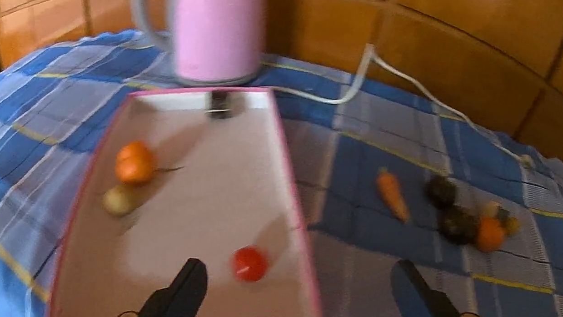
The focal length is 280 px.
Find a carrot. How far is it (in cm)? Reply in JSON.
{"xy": [392, 193], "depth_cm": 28.0}
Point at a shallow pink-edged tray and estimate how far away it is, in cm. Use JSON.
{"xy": [209, 194], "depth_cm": 24.6}
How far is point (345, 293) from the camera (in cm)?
20.5
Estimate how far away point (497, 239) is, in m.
0.25
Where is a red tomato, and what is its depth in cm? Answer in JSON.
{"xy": [249, 264], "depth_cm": 18.4}
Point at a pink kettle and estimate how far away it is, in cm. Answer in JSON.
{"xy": [219, 9], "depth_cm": 30.1}
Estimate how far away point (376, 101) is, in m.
0.44
